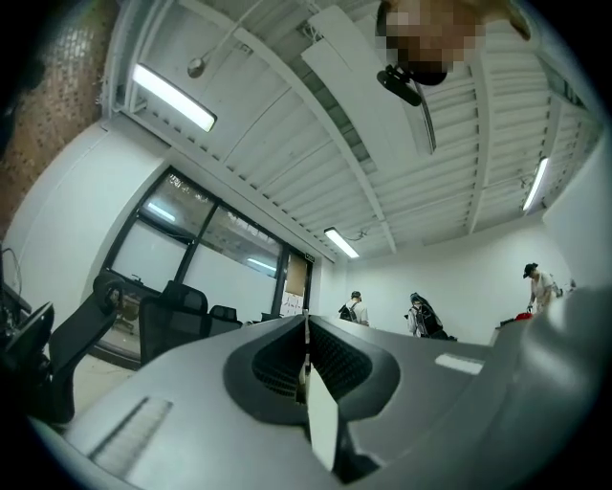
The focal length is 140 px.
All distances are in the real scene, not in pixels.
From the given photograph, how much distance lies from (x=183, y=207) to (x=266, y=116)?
5.502 feet

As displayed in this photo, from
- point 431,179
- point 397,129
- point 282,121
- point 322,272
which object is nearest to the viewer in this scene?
point 397,129

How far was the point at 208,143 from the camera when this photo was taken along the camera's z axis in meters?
1.564

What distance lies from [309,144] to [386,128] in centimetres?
91.5

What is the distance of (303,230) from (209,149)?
7.468 feet

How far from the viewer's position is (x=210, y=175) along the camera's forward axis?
1787 mm

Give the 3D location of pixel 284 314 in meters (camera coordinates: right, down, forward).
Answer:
(-0.404, 1.353, 2.630)

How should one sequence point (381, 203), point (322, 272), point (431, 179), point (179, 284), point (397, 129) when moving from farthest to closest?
1. point (322, 272)
2. point (381, 203)
3. point (431, 179)
4. point (397, 129)
5. point (179, 284)

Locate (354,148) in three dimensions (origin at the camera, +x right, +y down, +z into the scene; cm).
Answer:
(60.7, -119.3, 154.0)

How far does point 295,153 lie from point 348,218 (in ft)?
5.060

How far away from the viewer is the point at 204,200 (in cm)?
197.5

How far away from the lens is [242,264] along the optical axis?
2279mm

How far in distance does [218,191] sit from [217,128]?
3.179 feet

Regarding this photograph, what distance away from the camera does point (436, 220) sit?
7.385 ft

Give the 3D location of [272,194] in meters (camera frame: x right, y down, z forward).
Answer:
(-0.576, -0.874, 2.392)

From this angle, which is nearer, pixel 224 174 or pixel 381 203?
pixel 224 174

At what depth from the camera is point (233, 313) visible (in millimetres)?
1573

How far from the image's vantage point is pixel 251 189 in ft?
7.387

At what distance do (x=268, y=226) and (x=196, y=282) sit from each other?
5.269ft

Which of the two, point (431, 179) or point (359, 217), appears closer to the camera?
point (431, 179)

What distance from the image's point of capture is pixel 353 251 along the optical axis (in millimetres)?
2834

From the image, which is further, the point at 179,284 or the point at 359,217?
the point at 359,217

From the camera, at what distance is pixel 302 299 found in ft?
10.229
